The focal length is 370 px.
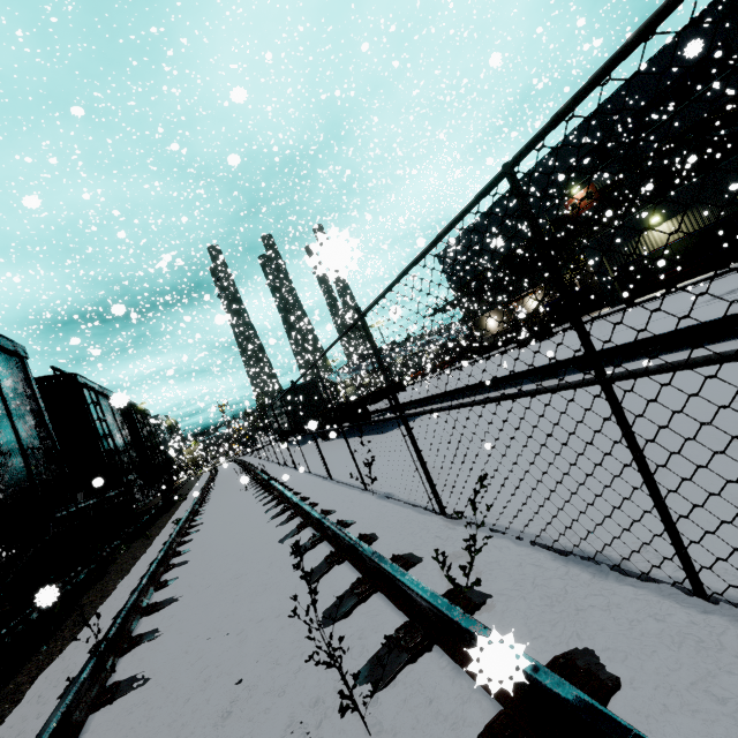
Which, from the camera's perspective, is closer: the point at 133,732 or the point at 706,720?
the point at 706,720

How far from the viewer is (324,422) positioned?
789 inches

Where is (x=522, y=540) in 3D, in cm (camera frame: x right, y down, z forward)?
(104, 116, 250)

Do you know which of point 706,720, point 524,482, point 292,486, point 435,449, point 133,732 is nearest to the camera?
point 706,720

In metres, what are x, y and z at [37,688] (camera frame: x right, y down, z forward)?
(-3.17, 3.06, 3.53)

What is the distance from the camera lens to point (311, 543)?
3.90 metres

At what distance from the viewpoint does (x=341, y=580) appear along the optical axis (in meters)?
2.89

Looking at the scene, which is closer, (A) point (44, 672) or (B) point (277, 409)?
(A) point (44, 672)

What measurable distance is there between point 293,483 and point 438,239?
730cm

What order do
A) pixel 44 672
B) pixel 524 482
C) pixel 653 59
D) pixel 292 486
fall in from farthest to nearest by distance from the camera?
pixel 653 59 > pixel 292 486 > pixel 44 672 > pixel 524 482

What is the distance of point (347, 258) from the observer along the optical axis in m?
1.08

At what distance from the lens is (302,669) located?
6.91 feet

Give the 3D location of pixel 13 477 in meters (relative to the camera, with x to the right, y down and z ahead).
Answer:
(-5.48, 1.68, 5.69)

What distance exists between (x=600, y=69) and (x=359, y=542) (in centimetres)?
305

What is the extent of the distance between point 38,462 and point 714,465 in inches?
367

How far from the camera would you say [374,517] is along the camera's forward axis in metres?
4.06

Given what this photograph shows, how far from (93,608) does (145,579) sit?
1.80m

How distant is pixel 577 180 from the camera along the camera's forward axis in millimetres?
32625

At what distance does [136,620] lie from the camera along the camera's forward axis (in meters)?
3.76

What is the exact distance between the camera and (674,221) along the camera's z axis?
21.2 m

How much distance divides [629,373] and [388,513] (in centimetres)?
304

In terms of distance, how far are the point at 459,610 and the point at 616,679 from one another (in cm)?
60

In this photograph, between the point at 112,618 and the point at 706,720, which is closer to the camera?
the point at 706,720
